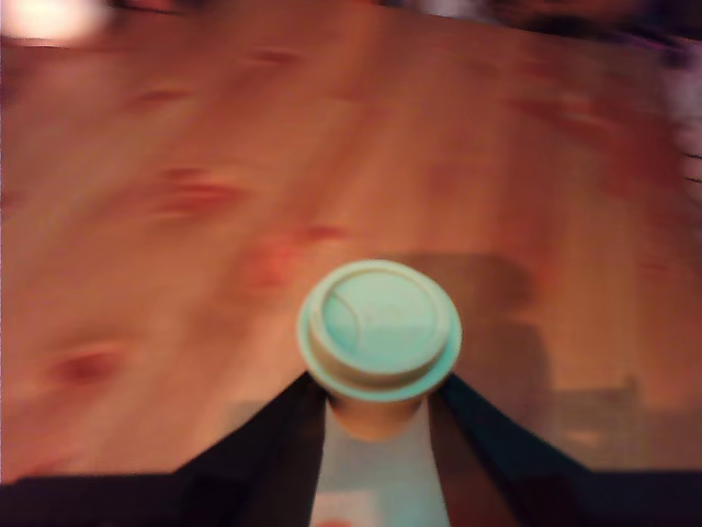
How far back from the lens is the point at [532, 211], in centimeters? 32.5 cm
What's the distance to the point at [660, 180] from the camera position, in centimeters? 35.3 cm
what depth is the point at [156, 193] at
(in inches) 12.6 in
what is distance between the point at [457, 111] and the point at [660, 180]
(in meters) 0.155 m
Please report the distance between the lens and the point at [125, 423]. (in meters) 0.219 m
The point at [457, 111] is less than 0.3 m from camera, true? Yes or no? No
